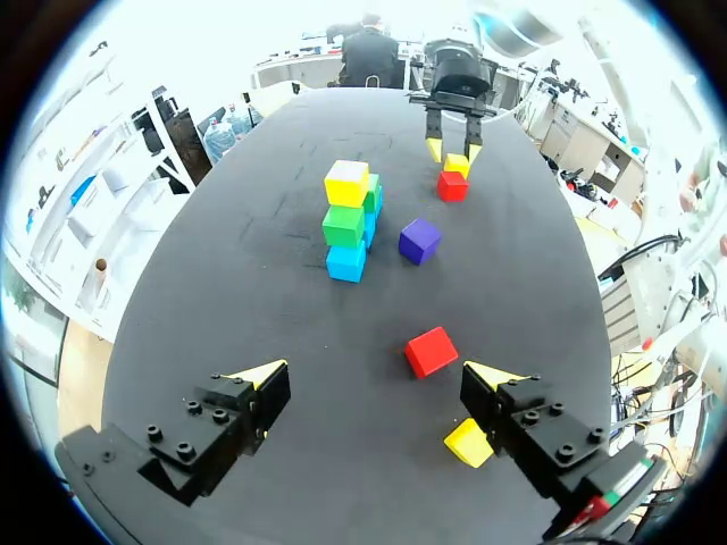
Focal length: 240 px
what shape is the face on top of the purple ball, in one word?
cube
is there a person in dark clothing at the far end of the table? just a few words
yes, in the background
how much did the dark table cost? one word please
unknown
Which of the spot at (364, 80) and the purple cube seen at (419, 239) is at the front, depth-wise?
the purple cube seen at (419, 239)
